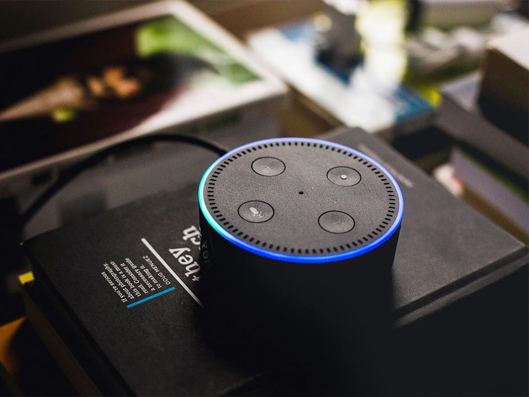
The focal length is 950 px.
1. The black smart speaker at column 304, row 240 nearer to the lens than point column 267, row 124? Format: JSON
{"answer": true}
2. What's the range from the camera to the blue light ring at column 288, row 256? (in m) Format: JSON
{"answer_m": 0.361}
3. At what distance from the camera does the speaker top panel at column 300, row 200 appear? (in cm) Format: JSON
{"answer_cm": 38.8}
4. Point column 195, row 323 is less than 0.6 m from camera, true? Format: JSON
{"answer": true}
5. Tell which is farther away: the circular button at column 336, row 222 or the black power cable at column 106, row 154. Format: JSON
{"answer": "black power cable"}
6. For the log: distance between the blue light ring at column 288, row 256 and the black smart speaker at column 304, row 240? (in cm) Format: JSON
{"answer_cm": 1.2}
